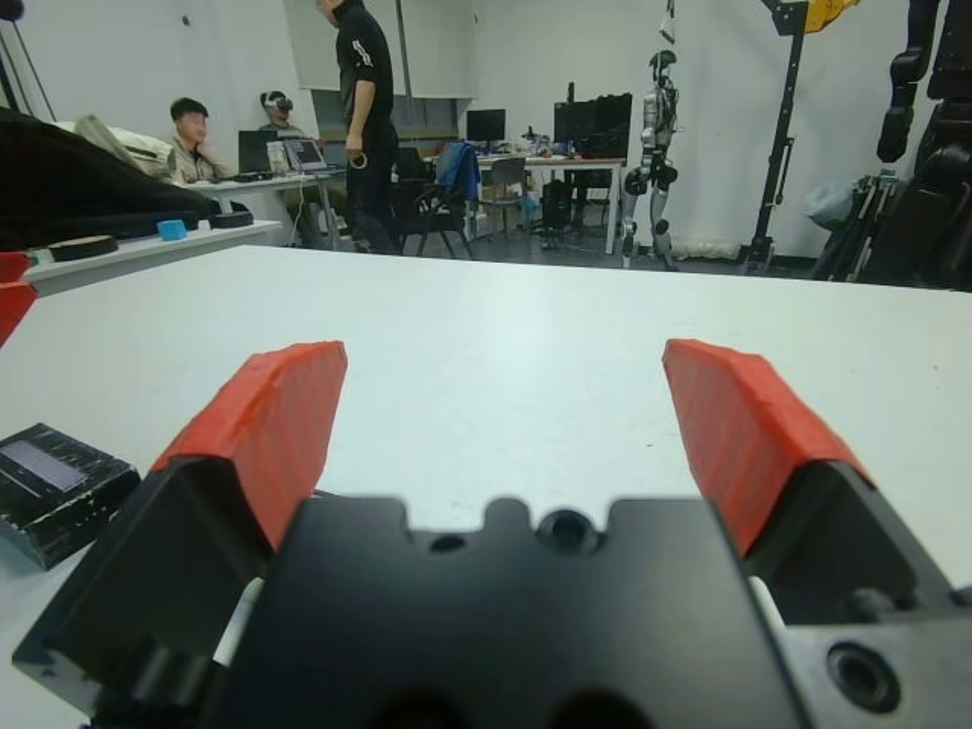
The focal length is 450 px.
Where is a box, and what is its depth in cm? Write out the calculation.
Pixel: (63, 486)
Opposite edges: (11, 541), (83, 443)
Apparent size = √((83 − 11)² + (541 − 443)²) = 122 px
Actual size ≈ 6.2 cm
Distance from the camera = focal length × actual size ÷ apparent size = 450 × 6.2 ÷ 122 = 22.9 cm
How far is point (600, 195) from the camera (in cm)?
348.1
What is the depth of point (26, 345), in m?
0.467
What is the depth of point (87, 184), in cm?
98.3
